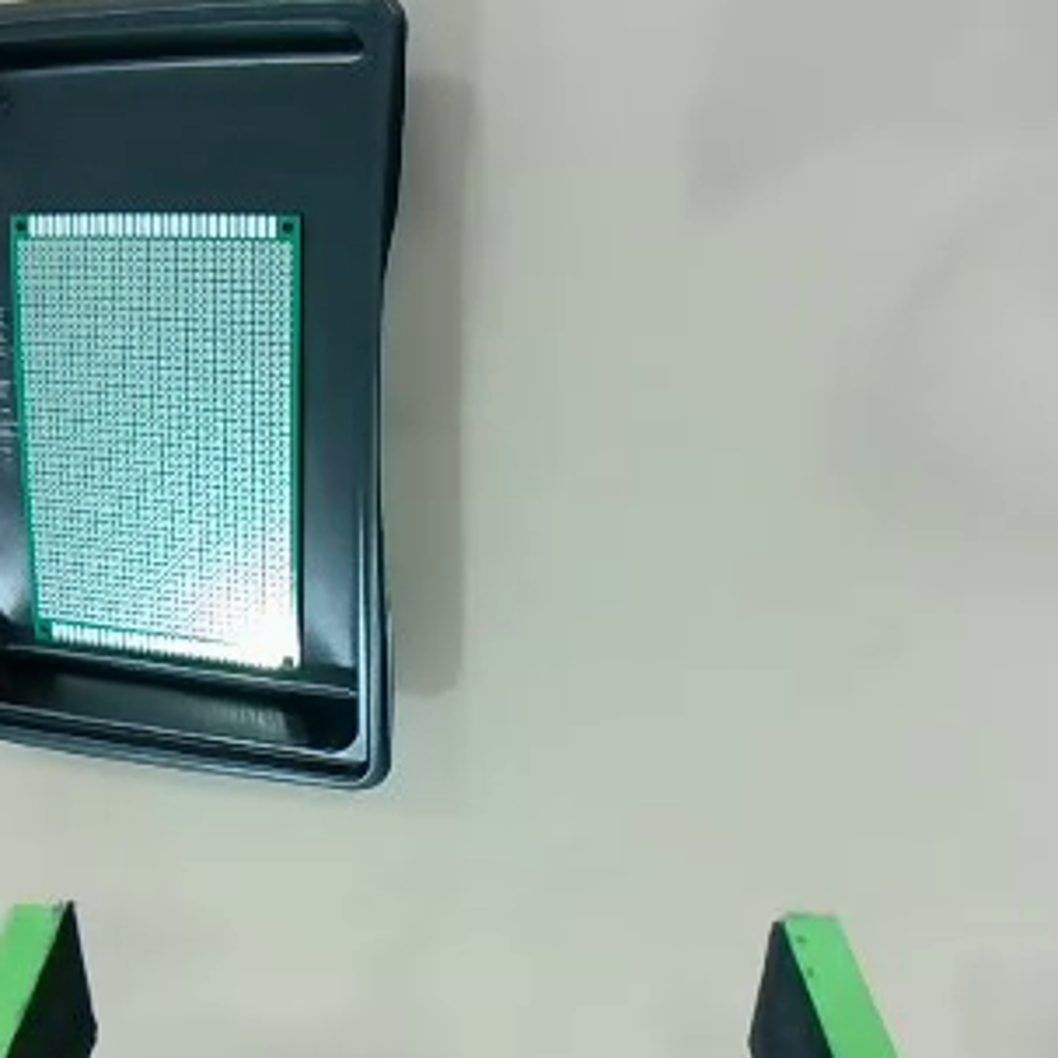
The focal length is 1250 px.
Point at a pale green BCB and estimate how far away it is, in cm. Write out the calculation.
Position in the image: (151, 441)
Opposite edges: (155, 214), (155, 658)
Size in the image = 658 - 214 = 444 px
Real size ≈ 12.1 cm
Depth = focal length * real size / size in the image = 1250 * 12.1 / 444 = 34.1 cm
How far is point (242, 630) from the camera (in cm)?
33.4
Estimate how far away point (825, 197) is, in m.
0.260
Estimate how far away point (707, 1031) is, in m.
0.346
